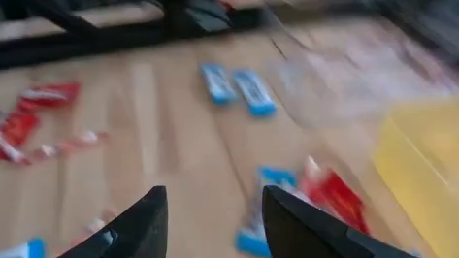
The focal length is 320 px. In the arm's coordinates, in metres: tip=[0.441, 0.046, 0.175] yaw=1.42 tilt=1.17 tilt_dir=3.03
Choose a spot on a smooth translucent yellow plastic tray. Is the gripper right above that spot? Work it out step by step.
Smooth translucent yellow plastic tray: at (443, 189)
Going straight down, the gripper lands: below the picture
Error right in the picture: about 0.175 m
Error up in the picture: about 0.089 m
Picture right, in the arm's axes = (cos(yaw), sin(yaw)) = (cos(1.42), sin(1.42)) = (0.150, 0.989)
Picture up, in the arm's axes = (-sin(yaw), cos(yaw)) = (-0.989, 0.150)
Move = error right * picture right + error up * picture up = 0.175 * (0.150, 0.989) + 0.089 * (-0.989, 0.150) = (-0.062, 0.186) m
Goal = tip + move = (0.441, 0.046) + (-0.062, 0.186) = (0.379, 0.232) m
Length of the move = sqrt((-0.062)^2 + 0.186^2) = 0.196 m
Lined up (within 0.02 m)? 0.196 >= 0.02, so no
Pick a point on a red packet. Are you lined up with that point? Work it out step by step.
Red packet: at (49, 96)
Going straight down, the gripper lands: below the picture
Error right in the picture: about -0.228 m
Error up in the picture: about 0.308 m
Picture right, in the arm's axes = (cos(yaw), sin(yaw)) = (cos(1.42), sin(1.42)) = (0.150, 0.989)
Picture up, in the arm's axes = (-sin(yaw), cos(yaw)) = (-0.989, 0.150)
Move = error right * picture right + error up * picture up = -0.228 * (0.150, 0.989) + 0.308 * (-0.989, 0.150) = (-0.339, -0.179) m
Goal = tip + move = (0.441, 0.046) + (-0.339, -0.179) = (0.102, -0.133) m
Length of the move = sqrt((-0.339)^2 + (-0.179)^2) = 0.383 m
Lined up (within 0.02 m)? 0.383 >= 0.02, so no
